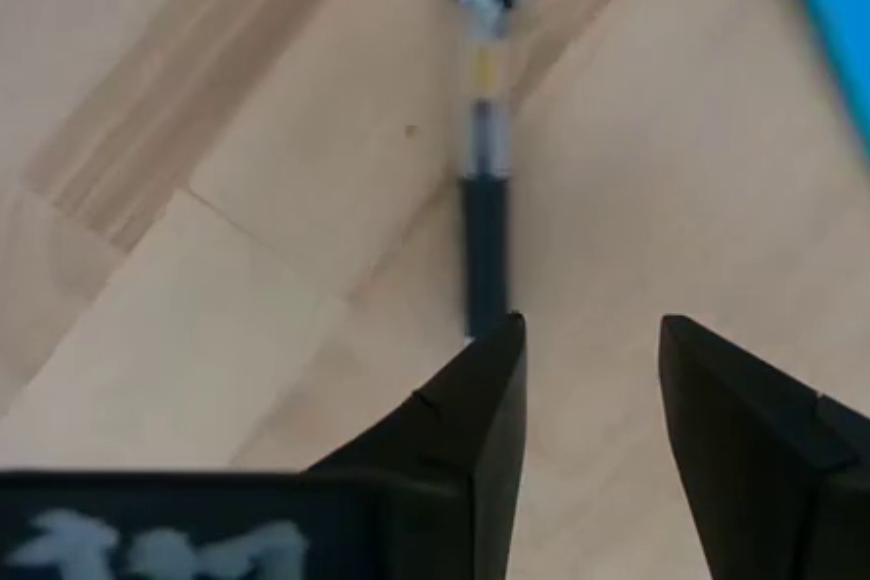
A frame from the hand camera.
> How far forward is the pen at (x=481, y=165), measured from the fingertips along where the gripper points?
4.6 centimetres.
> Left or right: where is the pen at (x=481, y=165) relative to the jaws?
Left.
